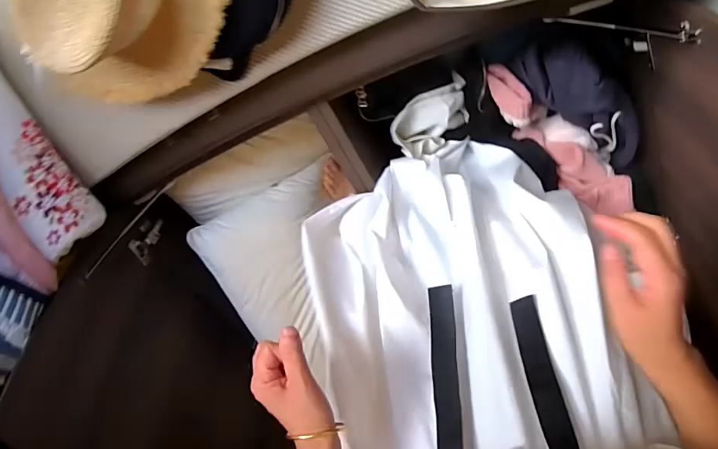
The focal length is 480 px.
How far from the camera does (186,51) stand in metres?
0.498

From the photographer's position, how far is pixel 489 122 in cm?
76.1

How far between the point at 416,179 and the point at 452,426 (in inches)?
15.72

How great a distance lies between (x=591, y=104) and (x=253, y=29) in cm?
50.6

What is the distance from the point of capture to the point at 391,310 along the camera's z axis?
0.613m

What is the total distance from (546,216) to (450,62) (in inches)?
12.21

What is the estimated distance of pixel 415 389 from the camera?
1.722 ft

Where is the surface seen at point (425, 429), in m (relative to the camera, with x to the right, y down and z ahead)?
(0.065, 0.229, 0.491)

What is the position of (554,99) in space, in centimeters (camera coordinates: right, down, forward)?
(31.2, -20.4, 70.4)

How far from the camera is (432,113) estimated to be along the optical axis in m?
0.750

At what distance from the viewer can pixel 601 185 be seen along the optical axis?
2.445ft

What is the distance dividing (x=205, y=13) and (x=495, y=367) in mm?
493

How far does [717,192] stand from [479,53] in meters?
0.430

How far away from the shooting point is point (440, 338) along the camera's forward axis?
1.799ft

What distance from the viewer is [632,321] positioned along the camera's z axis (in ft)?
1.063

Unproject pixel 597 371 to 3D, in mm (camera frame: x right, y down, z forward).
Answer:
(249, 165, 448)

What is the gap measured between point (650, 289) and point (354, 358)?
379 millimetres

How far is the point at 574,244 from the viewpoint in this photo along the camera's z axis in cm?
55.3
